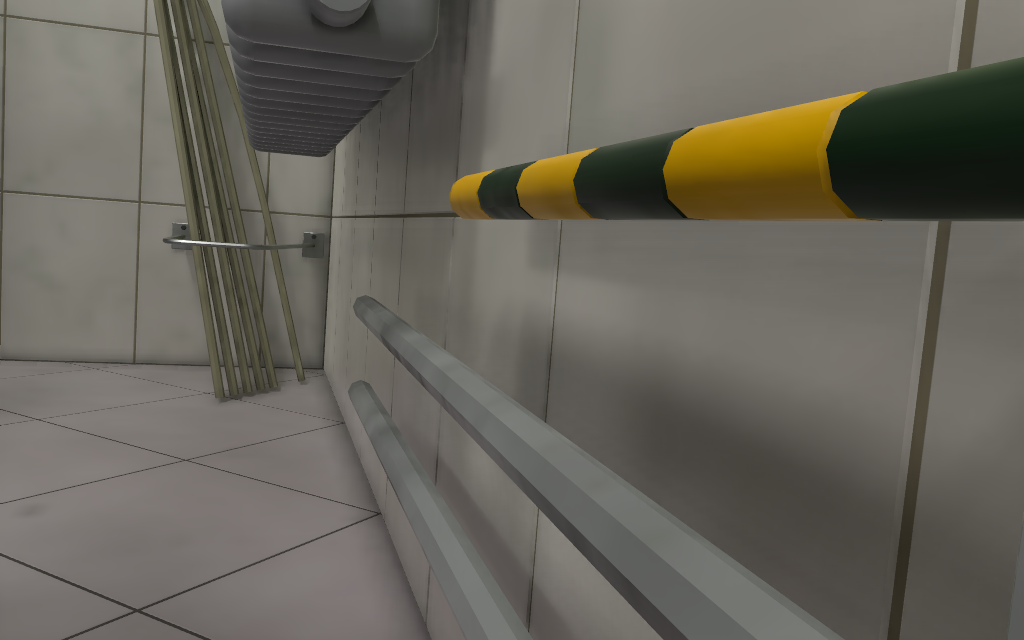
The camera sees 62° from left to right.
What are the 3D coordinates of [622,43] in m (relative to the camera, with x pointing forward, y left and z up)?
(0.395, -0.051, 0.128)

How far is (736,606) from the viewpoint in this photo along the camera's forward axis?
179mm

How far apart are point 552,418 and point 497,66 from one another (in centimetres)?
28.0

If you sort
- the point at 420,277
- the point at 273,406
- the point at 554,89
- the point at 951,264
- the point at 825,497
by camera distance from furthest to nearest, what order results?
the point at 273,406, the point at 420,277, the point at 554,89, the point at 825,497, the point at 951,264

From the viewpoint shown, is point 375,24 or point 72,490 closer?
point 375,24

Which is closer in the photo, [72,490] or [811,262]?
[811,262]

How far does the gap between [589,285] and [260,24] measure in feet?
1.037

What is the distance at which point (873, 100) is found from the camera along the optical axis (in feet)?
0.514

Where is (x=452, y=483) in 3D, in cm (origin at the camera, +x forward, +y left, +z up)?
(68.8, 4.8, -13.2)

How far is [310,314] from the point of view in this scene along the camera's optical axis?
205.2cm

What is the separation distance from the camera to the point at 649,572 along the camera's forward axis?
20.9cm

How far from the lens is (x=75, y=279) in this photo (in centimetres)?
190.1

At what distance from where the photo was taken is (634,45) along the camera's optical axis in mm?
382

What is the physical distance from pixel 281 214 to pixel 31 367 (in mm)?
626

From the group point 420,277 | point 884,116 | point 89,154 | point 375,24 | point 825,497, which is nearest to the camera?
point 884,116

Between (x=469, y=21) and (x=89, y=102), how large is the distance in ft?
4.867

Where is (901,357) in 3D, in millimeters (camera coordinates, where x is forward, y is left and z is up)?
(215, -98, -9)

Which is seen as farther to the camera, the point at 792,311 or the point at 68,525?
the point at 68,525

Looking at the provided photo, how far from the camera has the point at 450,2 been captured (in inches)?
30.92

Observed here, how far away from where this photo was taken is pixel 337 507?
1.073m

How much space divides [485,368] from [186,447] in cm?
85.3

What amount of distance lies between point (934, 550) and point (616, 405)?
19.0cm

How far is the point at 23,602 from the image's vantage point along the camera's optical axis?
0.756 metres
